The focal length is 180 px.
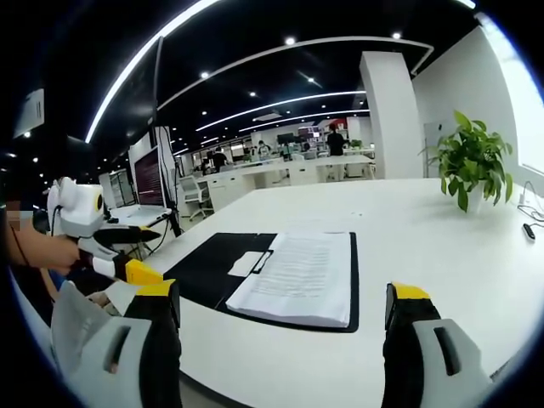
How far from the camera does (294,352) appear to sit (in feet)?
0.622

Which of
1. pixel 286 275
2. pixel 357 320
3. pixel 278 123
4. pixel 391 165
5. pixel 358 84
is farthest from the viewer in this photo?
pixel 278 123

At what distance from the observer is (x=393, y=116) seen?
2.039 metres

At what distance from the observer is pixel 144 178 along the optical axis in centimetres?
61.5

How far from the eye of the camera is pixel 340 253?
0.383 m

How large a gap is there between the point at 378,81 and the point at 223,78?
3092 millimetres

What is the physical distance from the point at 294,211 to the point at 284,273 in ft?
1.353

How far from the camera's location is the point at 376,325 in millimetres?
197

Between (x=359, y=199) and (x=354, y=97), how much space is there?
6127mm

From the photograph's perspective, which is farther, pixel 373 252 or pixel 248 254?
pixel 248 254

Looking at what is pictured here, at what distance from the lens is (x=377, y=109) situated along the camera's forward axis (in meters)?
2.090

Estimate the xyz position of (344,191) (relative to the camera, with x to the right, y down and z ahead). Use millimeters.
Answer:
(342, -91, 893)

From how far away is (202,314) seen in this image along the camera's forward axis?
276 millimetres

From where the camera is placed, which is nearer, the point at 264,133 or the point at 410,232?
the point at 410,232

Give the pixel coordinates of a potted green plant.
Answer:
(467,162)

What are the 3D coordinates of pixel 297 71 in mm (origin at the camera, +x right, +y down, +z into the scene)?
(404, -3115, 3195)

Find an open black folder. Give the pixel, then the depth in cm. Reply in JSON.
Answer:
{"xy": [213, 264], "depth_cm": 44.3}

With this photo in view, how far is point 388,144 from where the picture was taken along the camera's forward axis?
7.295 ft

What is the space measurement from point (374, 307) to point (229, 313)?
0.822ft
